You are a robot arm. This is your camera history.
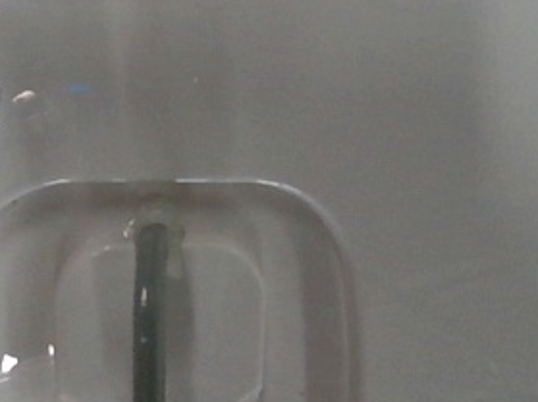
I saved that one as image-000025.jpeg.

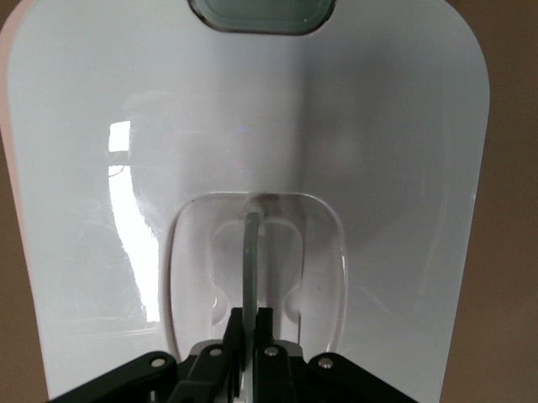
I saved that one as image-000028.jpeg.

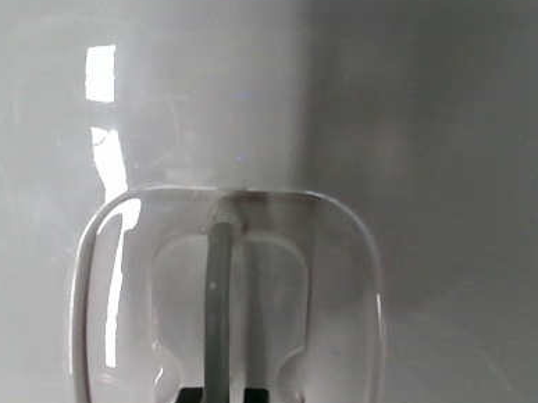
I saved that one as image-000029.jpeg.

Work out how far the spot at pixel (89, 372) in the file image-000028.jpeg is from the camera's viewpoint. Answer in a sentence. The camera is separated from the spot at pixel (89, 372) in the file image-000028.jpeg by 21.1cm.
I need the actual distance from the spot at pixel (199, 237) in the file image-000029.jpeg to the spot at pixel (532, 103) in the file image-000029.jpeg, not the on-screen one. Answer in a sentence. The direct distance between the spot at pixel (199, 237) in the file image-000029.jpeg and the spot at pixel (532, 103) in the file image-000029.jpeg works out to 12.9cm.
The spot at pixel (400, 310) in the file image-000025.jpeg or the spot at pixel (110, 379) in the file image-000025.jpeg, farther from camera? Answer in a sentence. Between the spot at pixel (110, 379) in the file image-000025.jpeg and the spot at pixel (400, 310) in the file image-000025.jpeg, the one that lies farther from the camera is the spot at pixel (400, 310) in the file image-000025.jpeg.
